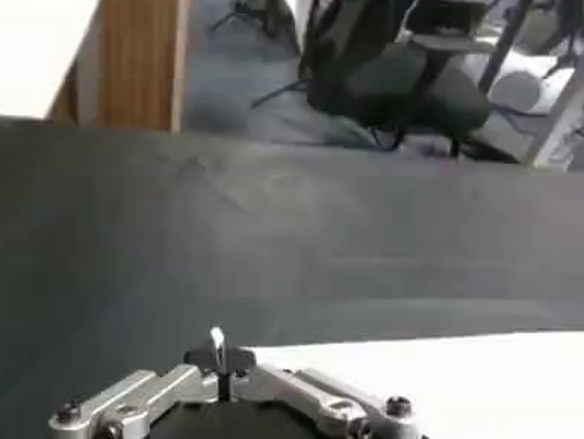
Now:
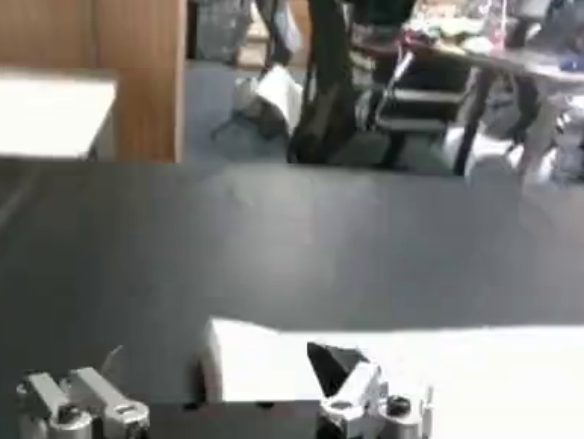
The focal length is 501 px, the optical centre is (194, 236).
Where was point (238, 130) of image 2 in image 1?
[239, 26]
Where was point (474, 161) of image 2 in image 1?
[501, 76]
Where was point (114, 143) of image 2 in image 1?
[99, 52]
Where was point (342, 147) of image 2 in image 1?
[367, 63]
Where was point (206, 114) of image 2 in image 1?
[205, 8]
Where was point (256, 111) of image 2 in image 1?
[261, 3]
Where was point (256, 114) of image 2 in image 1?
[261, 7]
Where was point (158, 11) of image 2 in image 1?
out of view
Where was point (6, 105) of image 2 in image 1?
out of view
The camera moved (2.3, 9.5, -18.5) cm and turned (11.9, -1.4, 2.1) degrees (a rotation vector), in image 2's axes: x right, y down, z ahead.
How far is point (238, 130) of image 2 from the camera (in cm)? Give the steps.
Same point in image 1: (239, 26)
Lens distortion: small
With the camera's turn undone = (239, 26) rotated by (-11.9, 1.4, -2.1) degrees = (243, 138)
Disparity in y = 138 - 130 = 8 px, too small to triangulate
Depth: about 356.5 cm
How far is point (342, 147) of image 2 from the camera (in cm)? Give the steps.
Same point in image 1: (367, 63)
Lens distortion: small
With the camera's turn undone = (367, 63) rotated by (-11.9, 1.4, -2.1) degrees = (368, 166)
Disparity in x = 368 - 342 = 26 px
Pixels from centre = 368 - 194 = 174 px
Depth = (focal length * move right - pixels from centre * move ahead) / disparity = (501 * 2.3 - 174 * (-18.5)) / 26 = (1152.3 - (-3219)) / 26 = 4371.3 / 26 = 168.1 cm
